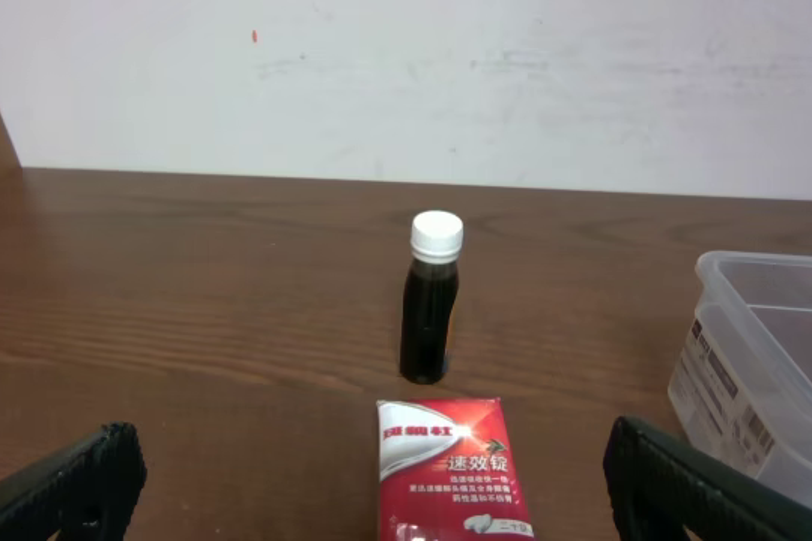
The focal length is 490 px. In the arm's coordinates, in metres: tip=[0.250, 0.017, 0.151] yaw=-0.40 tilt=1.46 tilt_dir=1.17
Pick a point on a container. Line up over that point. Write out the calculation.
Container: at (755, 382)
Spot straight below the gripper: below the picture
Error right in the picture ~ 0.188 m
Error up in the picture ~ 0.103 m
Picture right, in the arm's axes = (cos(yaw), sin(yaw)) = (cos(-0.40), sin(-0.40)) = (0.921, -0.389)
Picture up, in the arm's axes = (-sin(yaw), cos(yaw)) = (0.389, 0.921)
Move = error right * picture right + error up * picture up = 0.188 * (0.921, -0.389) + 0.103 * (0.389, 0.921) = (0.213, 0.022) m
Goal = tip + move = (0.250, 0.017) + (0.213, 0.022) = (0.463, 0.039) m
Distance to move = sqrt(0.213**2 + 0.022**2) = 0.214 m
Lined up to begin with (within 0.02 m)? 0.214 >= 0.02, so no
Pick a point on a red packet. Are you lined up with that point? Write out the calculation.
Red packet: at (451, 493)
Spot straight below the gripper: below the picture
Error right in the picture ~ 0.044 m
Error up in the picture ~ 0.073 m
Picture right, in the arm's axes = (cos(yaw), sin(yaw)) = (cos(-0.40), sin(-0.40)) = (0.921, -0.389)
Picture up, in the arm's axes = (-sin(yaw), cos(yaw)) = (0.389, 0.921)
Move = error right * picture right + error up * picture up = 0.044 * (0.921, -0.389) + 0.073 * (0.389, 0.921) = (0.069, 0.050) m
Goal = tip + move = (0.250, 0.017) + (0.069, 0.050) = (0.319, 0.067) m
Distance to move = sqrt(0.069**2 + 0.050**2) = 0.085 m
Lined up (within 0.02 m)? 0.085 >= 0.02, so no
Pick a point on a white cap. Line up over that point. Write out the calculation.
White cap: at (438, 226)
Spot straight below the gripper: below the picture
Error right in the picture ~ 0.044 m
Error up in the picture ~ 0.189 m
Picture right, in the arm's axes = (cos(yaw), sin(yaw)) = (cos(-0.40), sin(-0.40)) = (0.921, -0.389)
Picture up, in the arm's axes = (-sin(yaw), cos(yaw)) = (0.389, 0.921)
Move = error right * picture right + error up * picture up = 0.044 * (0.921, -0.389) + 0.189 * (0.389, 0.921) = (0.114, 0.157) m
Goal = tip + move = (0.250, 0.017) + (0.114, 0.157) = (0.364, 0.174) m
Distance to move = sqrt(0.114**2 + 0.157**2) = 0.194 m
Lined up to begin with (within 0.02 m)? 0.194 >= 0.02, so no
